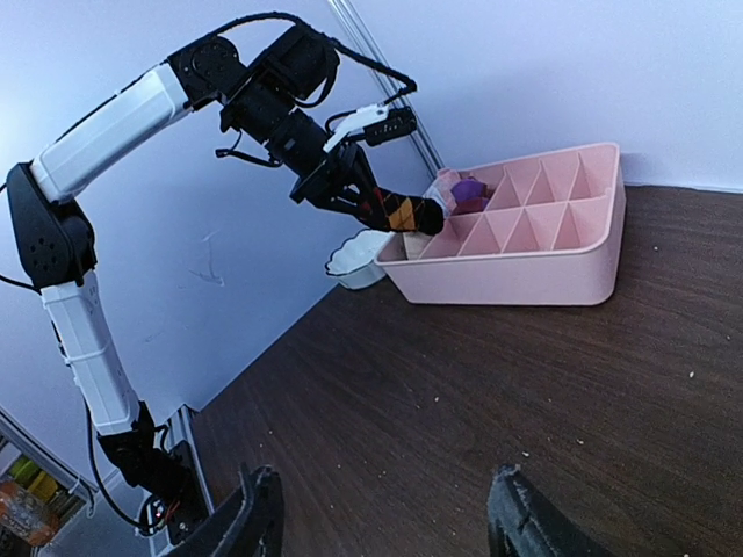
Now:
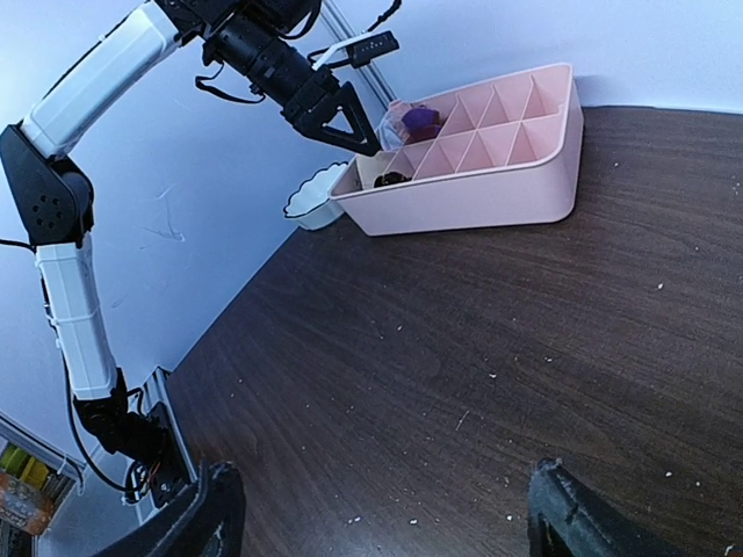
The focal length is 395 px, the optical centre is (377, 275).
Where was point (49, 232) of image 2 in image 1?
moved
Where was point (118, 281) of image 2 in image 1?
[155, 317]
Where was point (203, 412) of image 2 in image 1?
[229, 458]
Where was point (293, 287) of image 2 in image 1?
[330, 345]
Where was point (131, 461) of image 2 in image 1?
[149, 495]
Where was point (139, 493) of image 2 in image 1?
[154, 528]
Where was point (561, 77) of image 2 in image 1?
[607, 157]
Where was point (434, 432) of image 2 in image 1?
[465, 504]
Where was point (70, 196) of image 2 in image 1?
moved
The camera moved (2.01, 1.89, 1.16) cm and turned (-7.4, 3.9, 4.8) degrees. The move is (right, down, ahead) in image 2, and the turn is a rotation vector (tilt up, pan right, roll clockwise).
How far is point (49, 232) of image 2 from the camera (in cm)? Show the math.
Same point in image 1: it moved, so can't triangulate
Depth by eye ~ 29.5 cm
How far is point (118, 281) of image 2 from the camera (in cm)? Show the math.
Same point in image 1: (155, 317)
Lens distortion: too large to triangulate
Depth by eye ~ 58.2 cm
